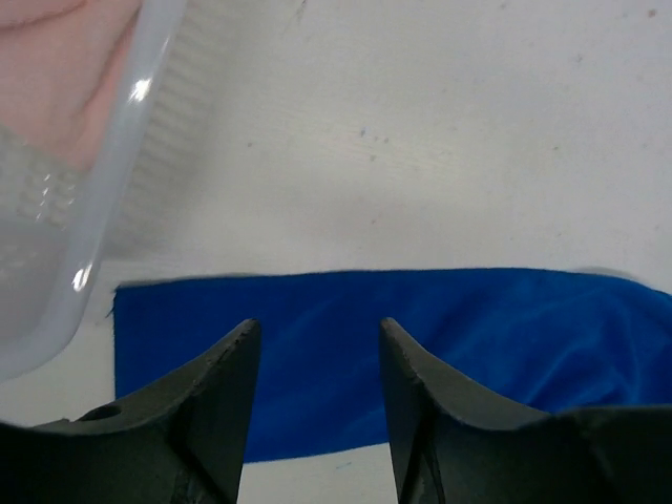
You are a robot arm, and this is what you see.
Compared with the jaws, is the cloth located at <64, 47> on the left or the right?
left
How far forward is the cloth located at <64, 47>, measured from the fingertips along where the gripper points in millimetres? Just the number.
155
How far the fingers are from the blue towel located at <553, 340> in millimetres? Just the number.
287
